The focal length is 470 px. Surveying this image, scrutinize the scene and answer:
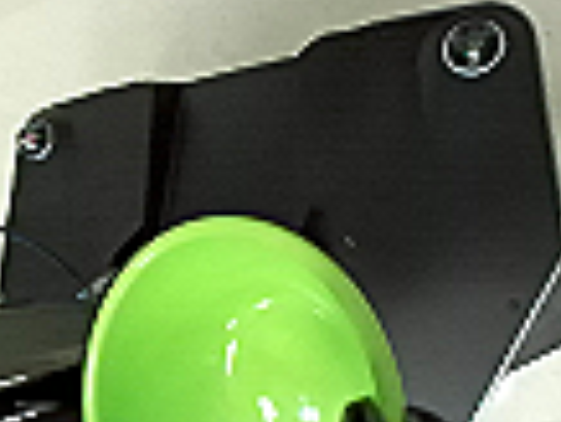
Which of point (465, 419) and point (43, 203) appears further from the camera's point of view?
point (43, 203)

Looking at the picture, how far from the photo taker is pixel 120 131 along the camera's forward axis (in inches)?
22.99

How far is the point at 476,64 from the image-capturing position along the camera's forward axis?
40.5cm

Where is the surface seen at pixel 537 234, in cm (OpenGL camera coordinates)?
(20.9, -1.9, -36.5)

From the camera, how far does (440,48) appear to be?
0.423m

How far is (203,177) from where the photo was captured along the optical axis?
1.831ft

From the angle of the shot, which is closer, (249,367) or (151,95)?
(249,367)

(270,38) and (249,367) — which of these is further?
(270,38)

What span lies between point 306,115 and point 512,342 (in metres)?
0.278

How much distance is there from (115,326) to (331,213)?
290 millimetres

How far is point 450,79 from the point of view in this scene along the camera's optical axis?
415 mm

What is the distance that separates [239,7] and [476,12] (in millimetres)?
544

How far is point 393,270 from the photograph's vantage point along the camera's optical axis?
1.330ft

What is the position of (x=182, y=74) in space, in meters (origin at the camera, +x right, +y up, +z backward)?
(-0.182, 0.258, -0.895)

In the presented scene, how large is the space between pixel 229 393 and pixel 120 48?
92.8cm

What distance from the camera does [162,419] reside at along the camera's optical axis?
16.9 centimetres

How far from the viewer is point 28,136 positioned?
2.035ft

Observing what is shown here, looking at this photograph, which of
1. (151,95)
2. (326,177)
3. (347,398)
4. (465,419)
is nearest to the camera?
(347,398)

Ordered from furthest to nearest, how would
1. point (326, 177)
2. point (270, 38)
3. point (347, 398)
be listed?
point (270, 38) > point (326, 177) > point (347, 398)

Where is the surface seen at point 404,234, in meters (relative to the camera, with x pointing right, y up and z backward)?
(0.110, -0.021, -0.408)

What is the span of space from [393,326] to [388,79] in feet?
0.756

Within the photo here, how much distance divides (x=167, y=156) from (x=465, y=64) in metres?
0.354

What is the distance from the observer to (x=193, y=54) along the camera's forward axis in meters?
0.891
